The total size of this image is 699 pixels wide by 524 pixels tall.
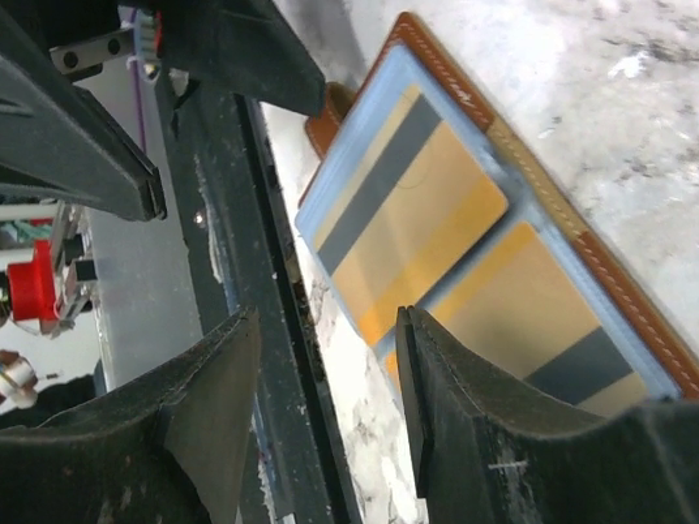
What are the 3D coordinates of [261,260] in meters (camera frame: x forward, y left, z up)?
(0.300, 0.051, 0.001)

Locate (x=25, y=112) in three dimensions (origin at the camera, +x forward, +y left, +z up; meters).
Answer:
(0.122, 0.078, 0.036)

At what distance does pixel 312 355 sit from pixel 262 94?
0.463 feet

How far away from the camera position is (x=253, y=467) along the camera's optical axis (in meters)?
0.33

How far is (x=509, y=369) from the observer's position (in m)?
0.15

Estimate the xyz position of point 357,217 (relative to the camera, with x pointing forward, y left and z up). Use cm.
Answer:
(19.4, -0.3, 1.7)

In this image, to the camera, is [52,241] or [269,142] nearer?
[269,142]

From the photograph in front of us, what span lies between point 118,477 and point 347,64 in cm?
18.8

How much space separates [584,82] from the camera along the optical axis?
0.13 meters

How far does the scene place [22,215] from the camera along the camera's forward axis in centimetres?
180.8

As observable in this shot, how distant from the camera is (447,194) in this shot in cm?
15.9

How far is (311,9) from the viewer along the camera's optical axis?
22.9cm

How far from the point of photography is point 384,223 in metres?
0.18

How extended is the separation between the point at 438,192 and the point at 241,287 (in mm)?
191

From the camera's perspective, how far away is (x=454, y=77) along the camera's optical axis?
0.524 feet

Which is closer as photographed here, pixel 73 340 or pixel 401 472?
pixel 401 472

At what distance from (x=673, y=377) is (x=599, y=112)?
67mm

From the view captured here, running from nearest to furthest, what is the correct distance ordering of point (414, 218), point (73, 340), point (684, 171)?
point (684, 171)
point (414, 218)
point (73, 340)

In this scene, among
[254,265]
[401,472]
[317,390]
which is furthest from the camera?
[254,265]

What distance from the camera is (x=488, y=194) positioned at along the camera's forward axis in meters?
0.15

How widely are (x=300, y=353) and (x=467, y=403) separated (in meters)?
0.21

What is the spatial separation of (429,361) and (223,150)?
259 mm

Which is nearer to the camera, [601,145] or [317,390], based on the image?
[601,145]
